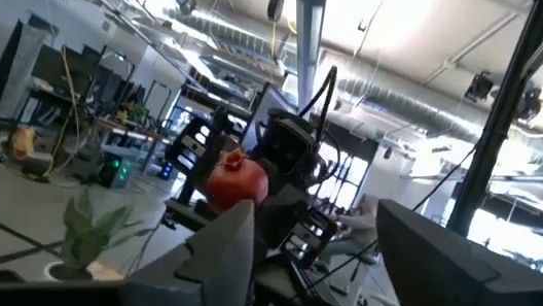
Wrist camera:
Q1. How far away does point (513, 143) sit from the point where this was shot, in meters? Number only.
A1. 3.72

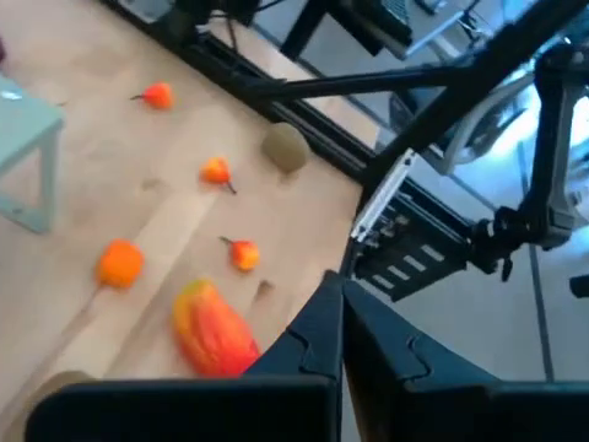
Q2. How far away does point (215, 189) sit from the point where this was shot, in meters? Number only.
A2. 0.50

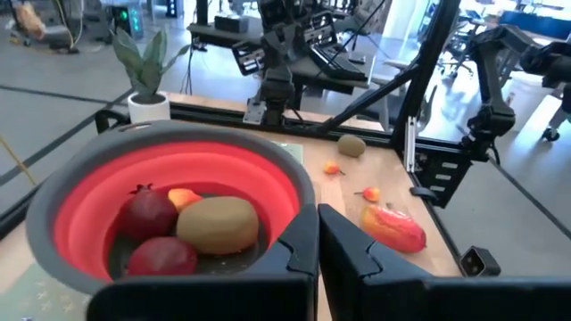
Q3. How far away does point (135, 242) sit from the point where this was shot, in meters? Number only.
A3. 0.25

